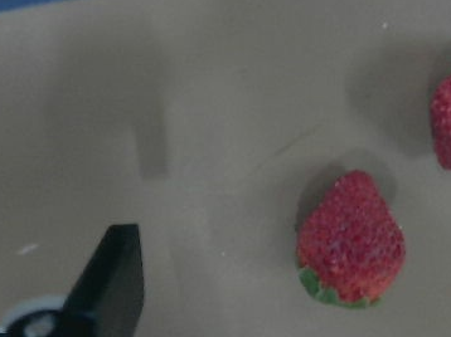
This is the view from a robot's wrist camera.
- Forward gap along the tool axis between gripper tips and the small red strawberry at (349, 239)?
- 0.006 metres
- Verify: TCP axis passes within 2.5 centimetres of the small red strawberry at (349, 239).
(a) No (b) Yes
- (b)
